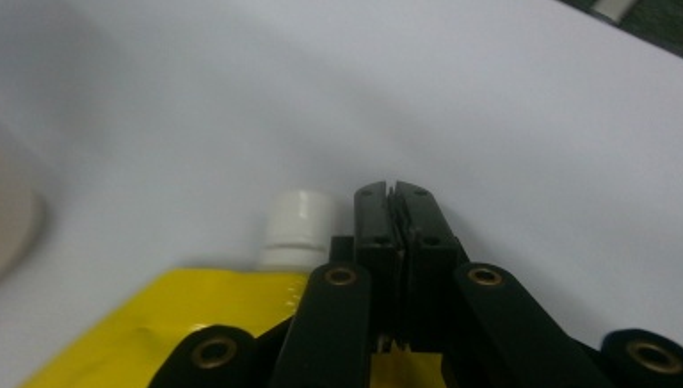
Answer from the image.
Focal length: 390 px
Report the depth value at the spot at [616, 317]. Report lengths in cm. Roughly 10.4 centimeters.
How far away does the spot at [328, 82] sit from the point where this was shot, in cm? Maybe 14.2 centimeters.
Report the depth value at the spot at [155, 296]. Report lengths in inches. It's 3.3 inches away.
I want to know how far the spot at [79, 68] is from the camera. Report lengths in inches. 5.8 inches from the camera.
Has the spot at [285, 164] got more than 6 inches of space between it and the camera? nope
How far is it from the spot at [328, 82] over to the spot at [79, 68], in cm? Looks like 9.4 centimeters.
